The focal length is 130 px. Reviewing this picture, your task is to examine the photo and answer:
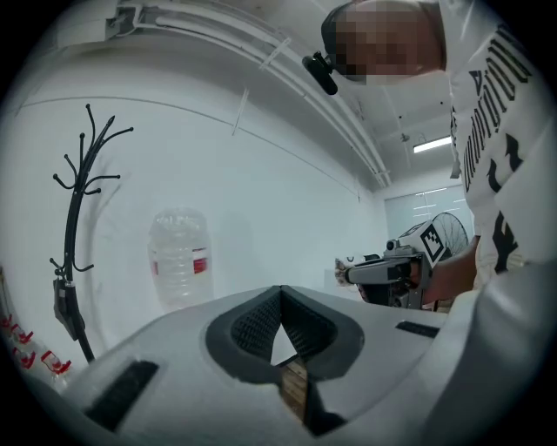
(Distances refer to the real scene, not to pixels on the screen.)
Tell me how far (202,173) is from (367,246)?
3.067 meters

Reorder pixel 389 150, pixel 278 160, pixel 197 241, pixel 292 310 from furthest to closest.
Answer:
1. pixel 389 150
2. pixel 278 160
3. pixel 197 241
4. pixel 292 310

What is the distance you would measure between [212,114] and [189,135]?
316 mm

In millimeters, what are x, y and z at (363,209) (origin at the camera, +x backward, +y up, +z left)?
(-2567, 274, -1808)

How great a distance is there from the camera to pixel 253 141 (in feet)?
3.554

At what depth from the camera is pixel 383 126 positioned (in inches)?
80.85

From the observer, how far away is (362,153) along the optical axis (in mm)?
1973

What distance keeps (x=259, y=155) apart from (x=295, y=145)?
588 millimetres

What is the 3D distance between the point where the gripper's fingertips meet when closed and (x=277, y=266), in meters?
1.002

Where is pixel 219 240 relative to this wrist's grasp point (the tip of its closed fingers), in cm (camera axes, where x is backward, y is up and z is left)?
(-70.6, -7.0, 40.4)

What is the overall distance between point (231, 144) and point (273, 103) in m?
0.980

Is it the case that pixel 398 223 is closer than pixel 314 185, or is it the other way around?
pixel 314 185

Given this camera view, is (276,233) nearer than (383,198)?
Yes

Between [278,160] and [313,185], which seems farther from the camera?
[313,185]

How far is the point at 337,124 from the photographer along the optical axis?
4.925 ft

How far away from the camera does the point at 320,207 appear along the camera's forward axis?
1562 mm

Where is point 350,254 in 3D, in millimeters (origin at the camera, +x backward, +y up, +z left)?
(-1900, -517, -1110)

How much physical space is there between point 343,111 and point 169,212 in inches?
83.08

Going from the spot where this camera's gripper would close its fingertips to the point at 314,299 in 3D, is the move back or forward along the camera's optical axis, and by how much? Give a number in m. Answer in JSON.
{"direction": "back", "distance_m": 0.029}

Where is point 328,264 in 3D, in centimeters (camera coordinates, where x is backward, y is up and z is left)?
(-150.6, -51.6, -59.2)

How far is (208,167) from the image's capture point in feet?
2.690

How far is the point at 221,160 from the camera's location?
0.885m

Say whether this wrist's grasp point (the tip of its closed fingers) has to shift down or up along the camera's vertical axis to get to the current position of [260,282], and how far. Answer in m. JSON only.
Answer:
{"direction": "down", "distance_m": 0.412}

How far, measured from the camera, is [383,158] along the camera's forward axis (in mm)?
2664

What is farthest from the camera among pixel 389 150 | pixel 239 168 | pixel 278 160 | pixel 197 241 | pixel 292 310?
pixel 389 150

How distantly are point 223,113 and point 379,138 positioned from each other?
328.2 cm

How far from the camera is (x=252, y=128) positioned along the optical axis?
3.590 feet
